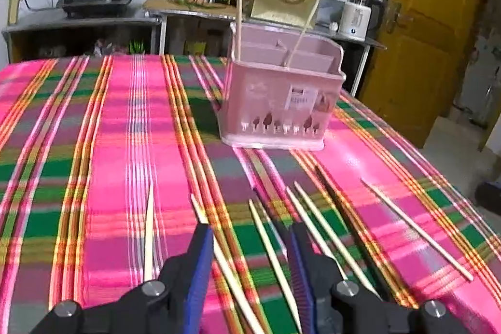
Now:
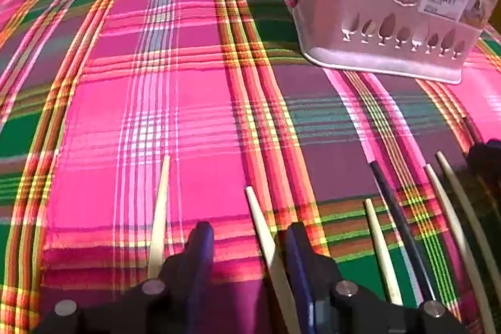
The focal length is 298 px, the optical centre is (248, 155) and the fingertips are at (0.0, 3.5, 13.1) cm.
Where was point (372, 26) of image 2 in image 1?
[259, 120]
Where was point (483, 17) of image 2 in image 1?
[329, 106]
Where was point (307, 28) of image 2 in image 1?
[224, 123]
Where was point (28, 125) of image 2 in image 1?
[62, 166]
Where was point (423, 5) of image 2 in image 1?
[287, 106]
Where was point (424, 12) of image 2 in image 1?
[288, 110]
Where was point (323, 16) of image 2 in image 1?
[231, 117]
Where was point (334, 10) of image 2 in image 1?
[237, 114]
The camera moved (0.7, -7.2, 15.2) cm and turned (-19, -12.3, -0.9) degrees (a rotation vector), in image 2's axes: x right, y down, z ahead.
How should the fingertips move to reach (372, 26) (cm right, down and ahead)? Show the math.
In image 1: (259, 120)
Lens distortion: too large to triangulate
Estimated depth: about 17.4 cm
Right of the camera: about 8.3 cm
Down from the camera: about -8.6 cm
From the fingertips = (right, down, depth) - fingertips = (8.3, -8.6, 17.4) - (0.0, 3.5, 13.1) = (8.3, -12.1, 4.3) cm
If I closed now, would that point be between the fingertips? no
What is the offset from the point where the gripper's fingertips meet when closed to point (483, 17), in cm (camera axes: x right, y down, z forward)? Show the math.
In image 1: (329, 106)
Lens distortion: too large to triangulate
Estimated depth: about 14.9 cm
Right of the camera: about 17.3 cm
Down from the camera: about -10.1 cm
From the fingertips = (right, down, depth) - fingertips = (17.3, -10.1, 14.9) - (0.0, 3.5, 13.1) = (17.3, -13.6, 1.8) cm
If I closed now, would that point be between the fingertips? no
